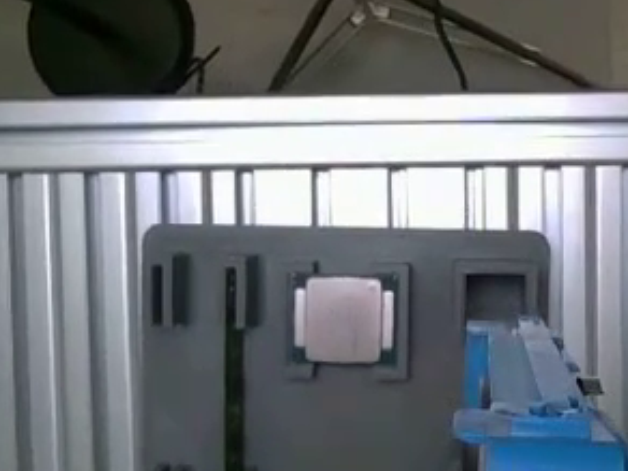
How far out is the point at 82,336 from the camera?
46.2cm

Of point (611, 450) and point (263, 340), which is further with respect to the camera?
point (263, 340)

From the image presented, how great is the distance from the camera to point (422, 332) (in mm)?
425

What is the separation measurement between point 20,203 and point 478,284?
242 mm

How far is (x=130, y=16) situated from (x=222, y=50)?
131 mm

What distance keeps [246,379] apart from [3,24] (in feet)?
3.452

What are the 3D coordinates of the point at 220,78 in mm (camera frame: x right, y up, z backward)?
(-129, 225, -1265)

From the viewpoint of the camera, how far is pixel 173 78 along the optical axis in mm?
1236

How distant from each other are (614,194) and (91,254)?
10.79 inches

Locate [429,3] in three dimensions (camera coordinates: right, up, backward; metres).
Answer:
(0.129, 0.259, -0.946)

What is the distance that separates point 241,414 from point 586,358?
176mm

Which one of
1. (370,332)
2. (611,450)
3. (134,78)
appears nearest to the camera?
(611,450)

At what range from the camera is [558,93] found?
16.85 inches

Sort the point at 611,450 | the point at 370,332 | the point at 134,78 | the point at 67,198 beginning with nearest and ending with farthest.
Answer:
the point at 611,450
the point at 370,332
the point at 67,198
the point at 134,78

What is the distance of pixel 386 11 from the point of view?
117.8 centimetres

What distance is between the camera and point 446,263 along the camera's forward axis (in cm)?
42.5

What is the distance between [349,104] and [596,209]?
0.458 ft

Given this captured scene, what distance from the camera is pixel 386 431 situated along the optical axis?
42.7 centimetres

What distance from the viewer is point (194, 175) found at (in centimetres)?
45.7

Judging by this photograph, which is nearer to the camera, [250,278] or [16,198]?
[250,278]

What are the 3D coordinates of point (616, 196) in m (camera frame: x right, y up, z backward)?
(0.157, 0.020, -0.427)

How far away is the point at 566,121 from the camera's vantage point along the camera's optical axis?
42.9 centimetres
